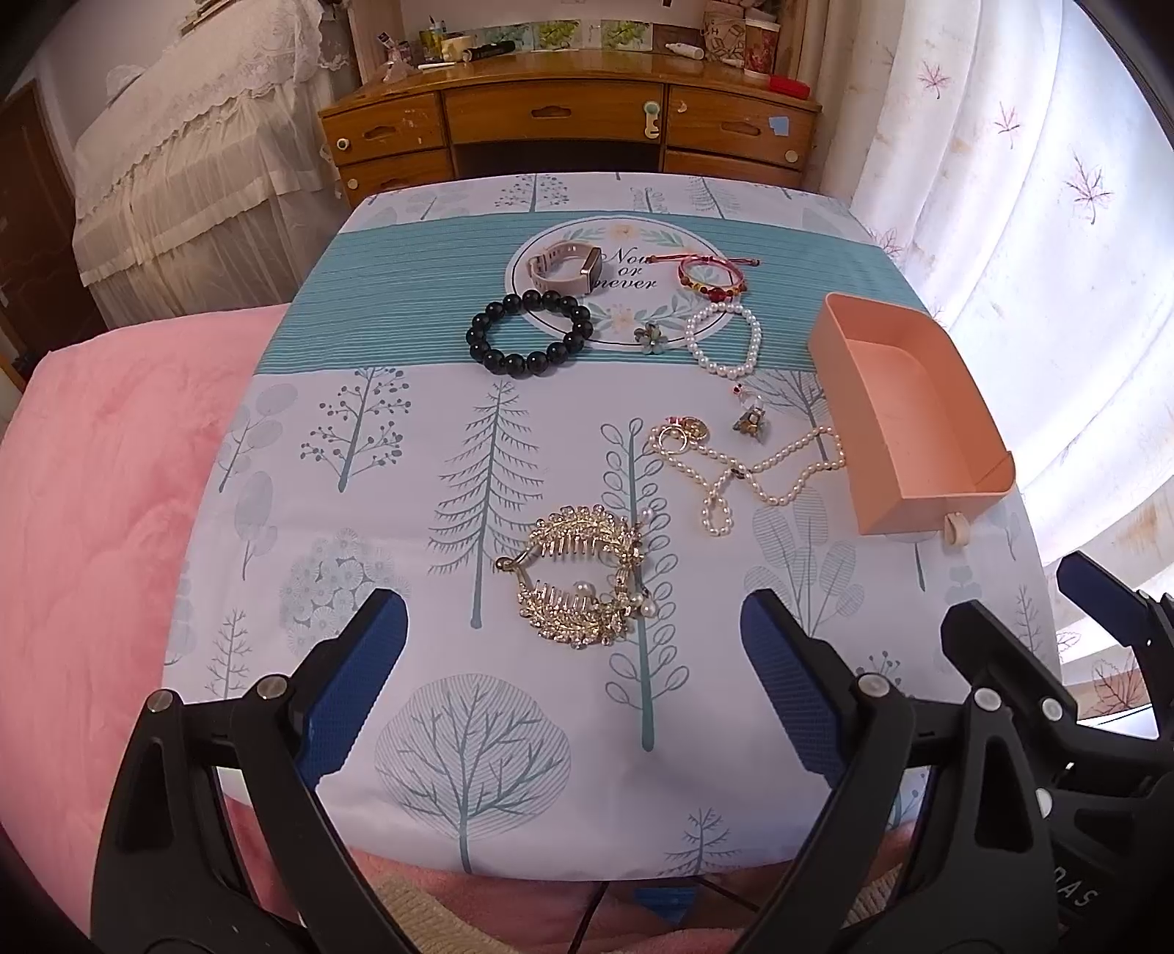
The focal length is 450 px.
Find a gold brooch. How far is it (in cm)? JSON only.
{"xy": [580, 617], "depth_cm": 22.2}
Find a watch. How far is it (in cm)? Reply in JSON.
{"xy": [580, 282], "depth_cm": 34.2}
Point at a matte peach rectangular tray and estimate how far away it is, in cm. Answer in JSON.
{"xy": [927, 455], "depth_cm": 26.2}
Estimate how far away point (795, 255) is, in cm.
39.4
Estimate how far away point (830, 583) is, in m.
0.22
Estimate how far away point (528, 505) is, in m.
0.26
